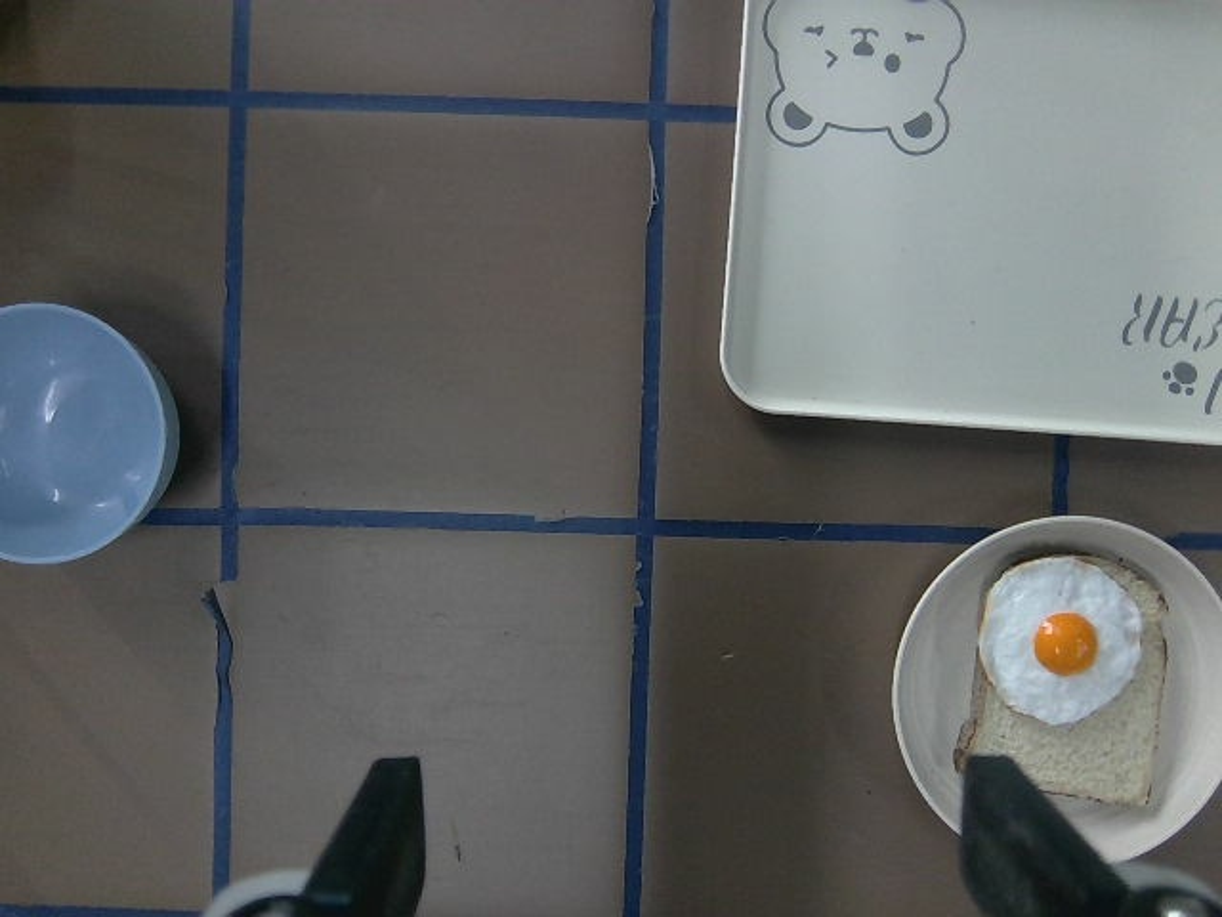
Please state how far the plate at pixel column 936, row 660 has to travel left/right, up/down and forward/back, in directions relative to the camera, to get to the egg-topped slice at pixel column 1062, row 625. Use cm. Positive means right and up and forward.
6.0, 2.4, -2.5
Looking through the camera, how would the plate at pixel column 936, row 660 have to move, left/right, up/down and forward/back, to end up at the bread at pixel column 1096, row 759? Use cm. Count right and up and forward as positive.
8.7, -5.4, -1.0
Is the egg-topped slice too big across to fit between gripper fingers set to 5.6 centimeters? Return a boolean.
true
